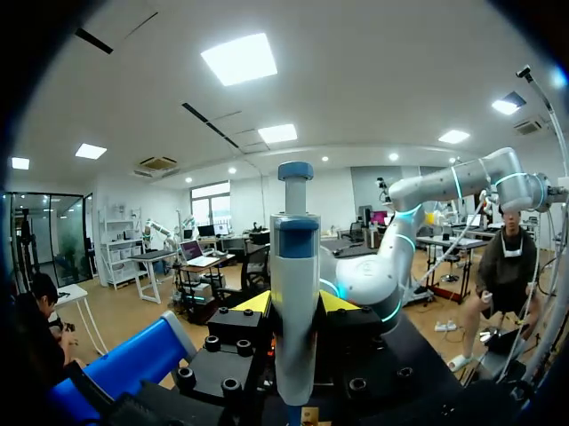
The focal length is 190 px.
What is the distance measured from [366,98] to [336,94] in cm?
43.4

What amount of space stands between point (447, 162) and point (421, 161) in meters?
1.10

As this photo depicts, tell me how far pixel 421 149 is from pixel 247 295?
14.952 feet

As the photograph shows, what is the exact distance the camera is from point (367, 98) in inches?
77.94

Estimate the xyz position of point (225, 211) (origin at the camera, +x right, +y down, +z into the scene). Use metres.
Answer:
(-2.104, -0.317, 5.576)

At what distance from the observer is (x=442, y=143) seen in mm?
3147

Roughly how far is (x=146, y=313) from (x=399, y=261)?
297.2 centimetres

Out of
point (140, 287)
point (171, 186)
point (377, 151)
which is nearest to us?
point (140, 287)

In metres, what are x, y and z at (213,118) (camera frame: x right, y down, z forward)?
(-1.102, -1.435, 2.160)

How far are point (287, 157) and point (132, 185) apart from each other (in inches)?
160.35

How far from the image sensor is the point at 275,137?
3029 mm

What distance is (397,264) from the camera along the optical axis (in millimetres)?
382

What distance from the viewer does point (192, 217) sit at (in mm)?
3160

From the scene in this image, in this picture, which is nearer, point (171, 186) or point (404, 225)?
point (404, 225)

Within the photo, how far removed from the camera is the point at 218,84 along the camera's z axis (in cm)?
150.0

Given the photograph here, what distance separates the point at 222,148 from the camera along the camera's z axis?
10.842 feet

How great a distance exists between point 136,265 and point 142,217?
1255 millimetres

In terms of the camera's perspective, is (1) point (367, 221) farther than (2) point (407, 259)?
Yes

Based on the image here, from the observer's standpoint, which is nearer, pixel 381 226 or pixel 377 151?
pixel 377 151

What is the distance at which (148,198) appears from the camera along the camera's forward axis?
4046 millimetres

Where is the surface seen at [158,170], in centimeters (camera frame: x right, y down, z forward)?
(-322.6, -122.7, 355.8)

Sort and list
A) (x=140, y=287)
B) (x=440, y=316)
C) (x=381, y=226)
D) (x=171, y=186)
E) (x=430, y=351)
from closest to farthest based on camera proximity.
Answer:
1. (x=430, y=351)
2. (x=440, y=316)
3. (x=140, y=287)
4. (x=381, y=226)
5. (x=171, y=186)

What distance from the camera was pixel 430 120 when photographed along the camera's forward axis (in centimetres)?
221.1
